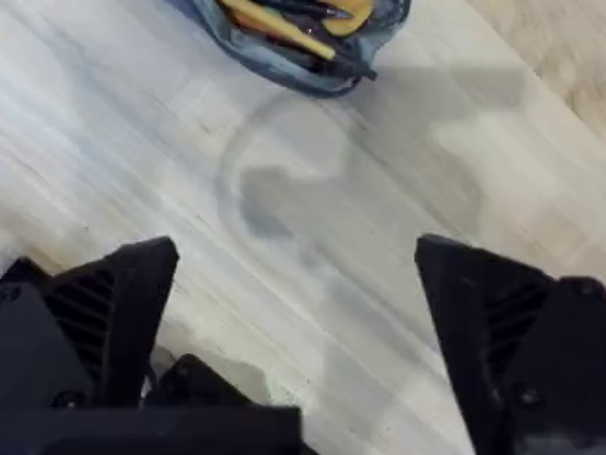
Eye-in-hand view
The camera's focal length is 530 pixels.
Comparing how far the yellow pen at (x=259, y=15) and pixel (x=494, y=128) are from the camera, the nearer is the yellow pen at (x=259, y=15).
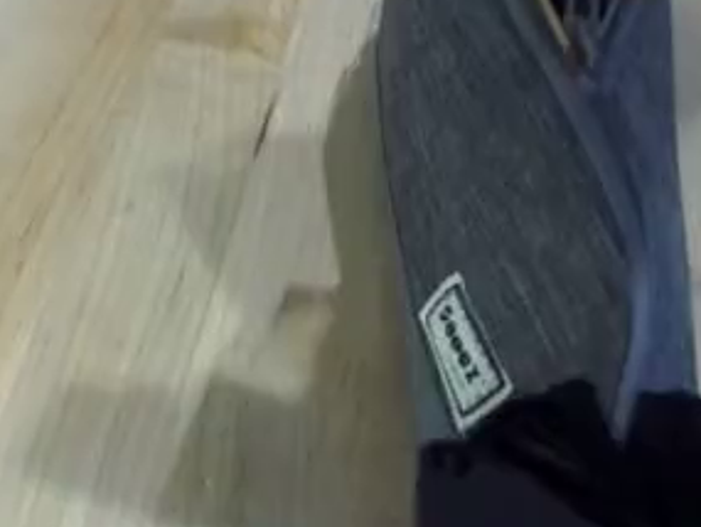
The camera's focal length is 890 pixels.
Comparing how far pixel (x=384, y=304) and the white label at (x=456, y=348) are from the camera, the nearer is the white label at (x=456, y=348).
